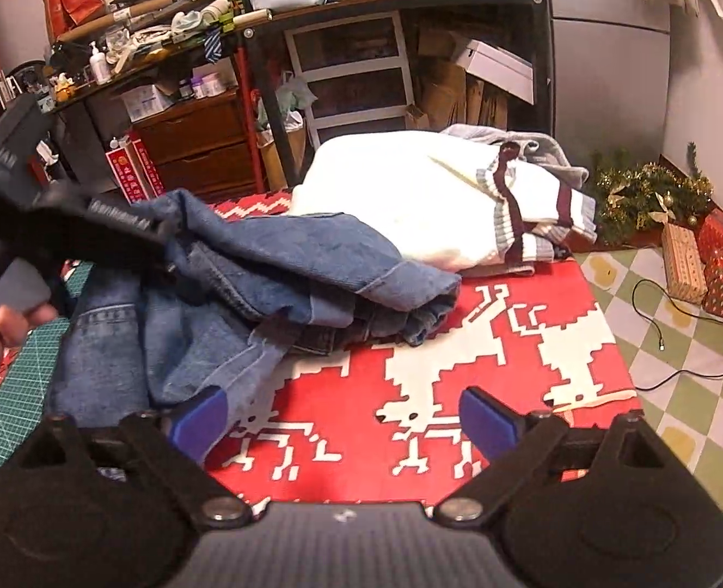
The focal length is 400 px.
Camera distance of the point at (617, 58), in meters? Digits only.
0.996

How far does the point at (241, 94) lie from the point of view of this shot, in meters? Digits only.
1.346

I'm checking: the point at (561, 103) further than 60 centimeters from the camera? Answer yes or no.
Yes.

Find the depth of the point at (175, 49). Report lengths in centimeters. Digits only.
118.1

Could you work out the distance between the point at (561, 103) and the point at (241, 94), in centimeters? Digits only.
115.6

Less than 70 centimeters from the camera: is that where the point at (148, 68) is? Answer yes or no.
No.

